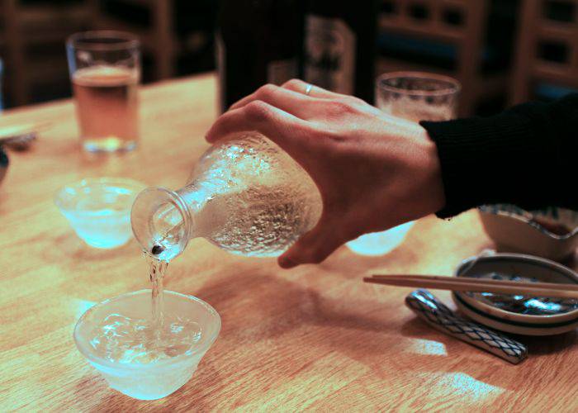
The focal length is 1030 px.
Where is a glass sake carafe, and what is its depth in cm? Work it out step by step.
Position in the image: (231, 203)
Endpoints: (132, 225), (314, 183)
Span in pixels = √((314 - 132)² + (225 - 183)²) = 187 px
Actual span ≈ 10.0 cm
Distance from the camera = focal length × actual span / span in pixels = 1030 × 10.0 / 187 = 55.1 cm
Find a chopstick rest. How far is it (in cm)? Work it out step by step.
Position in the image: (463, 327)
Endpoints: (405, 297), (523, 358)
Span in pixels = √((523 - 405)² + (358 - 297)²) = 133 px
Actual span ≈ 7.1 cm
Distance from the camera = focal length × actual span / span in pixels = 1030 × 7.1 / 133 = 55.0 cm
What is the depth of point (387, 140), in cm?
56.6
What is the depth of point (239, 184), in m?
0.55
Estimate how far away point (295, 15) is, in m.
0.74
